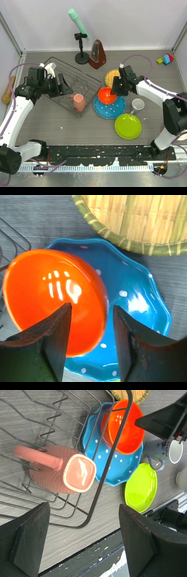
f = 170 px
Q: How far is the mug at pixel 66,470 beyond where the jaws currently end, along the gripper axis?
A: Around 6.9 centimeters.
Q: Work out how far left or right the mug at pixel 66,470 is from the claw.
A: 2.3 centimeters left.
